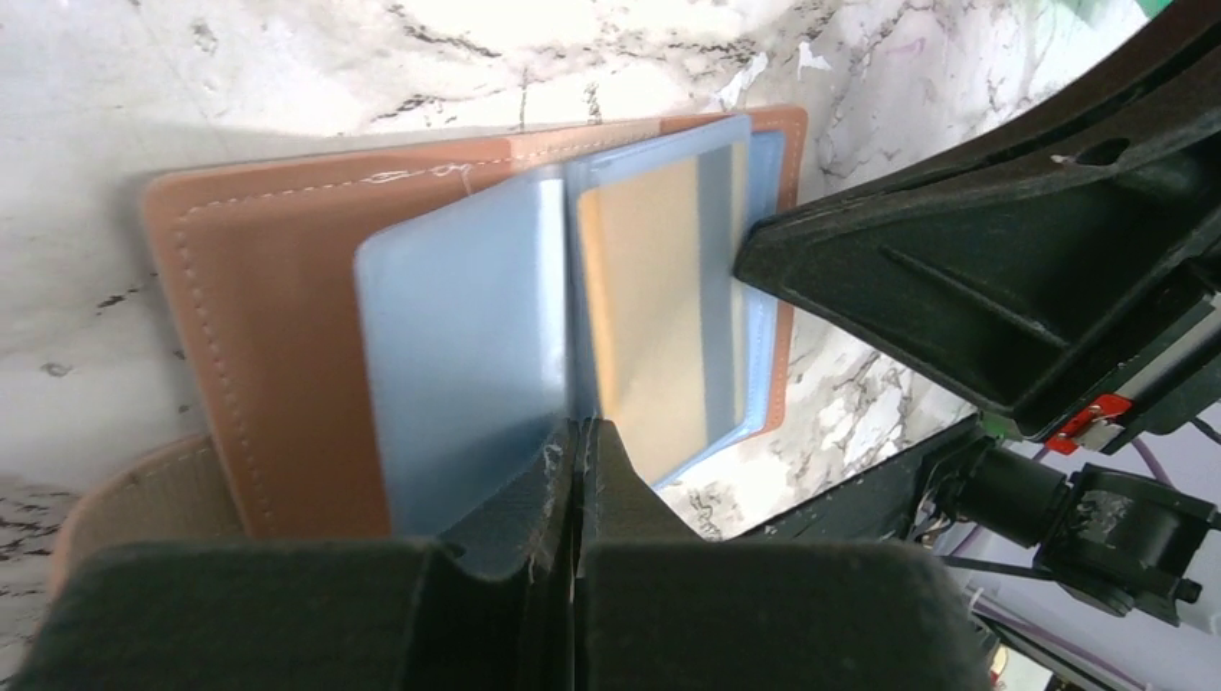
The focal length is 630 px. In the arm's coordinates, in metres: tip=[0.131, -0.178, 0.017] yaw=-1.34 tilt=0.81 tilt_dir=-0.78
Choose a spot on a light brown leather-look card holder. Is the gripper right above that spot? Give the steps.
Light brown leather-look card holder: pixel (261, 226)
Going straight down, the gripper lands at: (555, 411)
Offset right in the picture ≈ -0.056 m
Offset up in the picture ≈ 0.059 m
Picture right, in the arm's axes = (cos(yaw), sin(yaw)) = (cos(-1.34), sin(-1.34)) = (0.229, -0.973)
Picture up, in the arm's axes = (-sin(yaw), cos(yaw)) = (0.973, 0.229)
Move = offset right × picture right + offset up × picture up = -0.056 × (0.229, -0.973) + 0.059 × (0.973, 0.229) = (0.045, 0.068) m
Goal = tip + move = (0.131, -0.178) + (0.045, 0.068) = (0.176, -0.110) m
Distance to move = √(0.045² + 0.068²) = 0.082 m
Lined up (within 0.02 m)? 0.082 ≥ 0.02, so no
